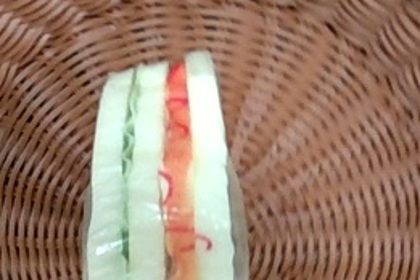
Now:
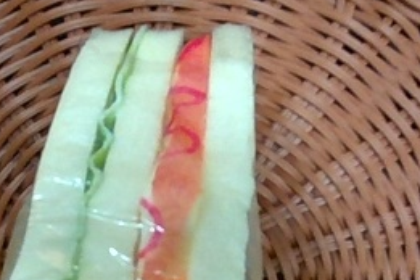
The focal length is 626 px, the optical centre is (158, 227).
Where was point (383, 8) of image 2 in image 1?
[297, 16]
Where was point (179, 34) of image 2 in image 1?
[165, 64]
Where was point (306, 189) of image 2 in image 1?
[273, 148]
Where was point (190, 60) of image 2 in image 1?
[175, 79]
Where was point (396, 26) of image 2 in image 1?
[309, 26]
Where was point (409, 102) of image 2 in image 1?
[330, 74]
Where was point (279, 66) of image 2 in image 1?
[236, 70]
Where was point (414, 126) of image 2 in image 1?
[337, 89]
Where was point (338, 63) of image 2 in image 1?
[276, 59]
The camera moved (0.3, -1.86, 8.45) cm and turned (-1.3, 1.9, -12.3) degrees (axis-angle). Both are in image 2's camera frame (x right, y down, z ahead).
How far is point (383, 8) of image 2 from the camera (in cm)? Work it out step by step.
Match in image 1: (297, 16)
Lens distortion: small
Without the rotation = (297, 16) rotated by (1.3, -1.9, 12.3) degrees = (320, 34)
Shift in x = 320 - 383 = -63 px
Pixels from centre = 320 - 158 = 162 px
Depth = (focal length · move right - pixels from centre · move ahead) / shift = (626 · 0.3 - 162 · 8.45) / (-63) = (187.8 - 1368.9) / (-63) = -1181.1 / (-63) = 18.7 cm
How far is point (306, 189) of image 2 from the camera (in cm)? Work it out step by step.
Match in image 1: (273, 148)
Lens distortion: small
Without the rotation = (273, 148) rotated by (1.3, -1.9, 12.3) degrees = (268, 158)
Shift in x = 268 - 306 = -38 px
Pixels from centre = 268 - 158 = 110 px
Depth = (focal length · move right - pixels from centre · move ahead) / shift = (626 · 0.3 - 110 · 8.45) / (-38) = (187.8 - 929.5) / (-38) = -741.7 / (-38) = 19.5 cm
